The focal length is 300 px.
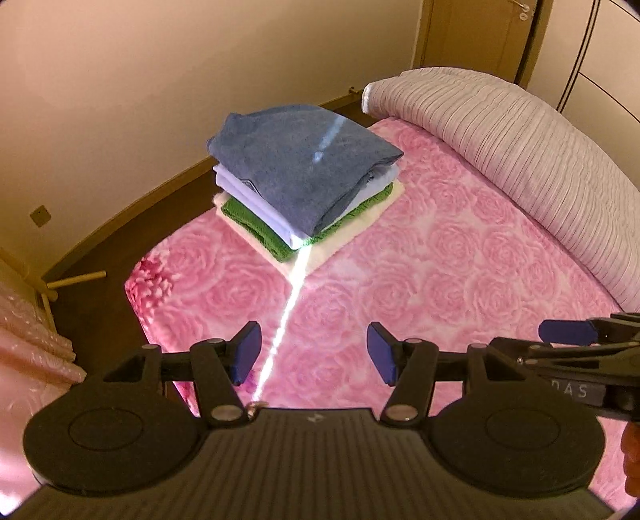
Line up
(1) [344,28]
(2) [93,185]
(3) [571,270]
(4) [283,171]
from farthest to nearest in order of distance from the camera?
(1) [344,28] > (2) [93,185] > (3) [571,270] > (4) [283,171]

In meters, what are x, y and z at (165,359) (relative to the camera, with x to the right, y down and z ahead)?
(-0.054, 0.033, 0.090)

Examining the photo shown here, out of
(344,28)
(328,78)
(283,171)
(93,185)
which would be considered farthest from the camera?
(328,78)

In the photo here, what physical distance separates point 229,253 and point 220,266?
0.100ft

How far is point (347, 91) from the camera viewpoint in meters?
1.810

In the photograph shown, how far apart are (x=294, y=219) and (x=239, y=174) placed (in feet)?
0.381

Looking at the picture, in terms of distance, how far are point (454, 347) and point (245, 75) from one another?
4.728 ft

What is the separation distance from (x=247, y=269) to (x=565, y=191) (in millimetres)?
792

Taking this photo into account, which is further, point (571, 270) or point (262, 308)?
point (571, 270)

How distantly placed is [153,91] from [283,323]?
1137mm

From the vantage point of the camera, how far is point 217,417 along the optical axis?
0.060 m

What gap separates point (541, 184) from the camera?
23.74 inches

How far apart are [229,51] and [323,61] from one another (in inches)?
24.98

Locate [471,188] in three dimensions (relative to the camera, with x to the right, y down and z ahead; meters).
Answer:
(0.383, -0.195, 0.692)

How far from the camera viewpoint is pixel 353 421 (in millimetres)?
61

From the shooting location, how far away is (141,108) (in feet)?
3.167

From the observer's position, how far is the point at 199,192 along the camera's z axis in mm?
1419

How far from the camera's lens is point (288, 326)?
47.1 centimetres

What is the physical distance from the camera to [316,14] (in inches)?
46.32

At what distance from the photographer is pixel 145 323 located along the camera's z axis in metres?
0.447

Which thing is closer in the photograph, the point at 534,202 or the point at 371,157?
the point at 371,157

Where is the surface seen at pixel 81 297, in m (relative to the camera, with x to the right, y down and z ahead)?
(-1.114, 0.155, 1.057)

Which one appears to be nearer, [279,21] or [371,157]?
[371,157]
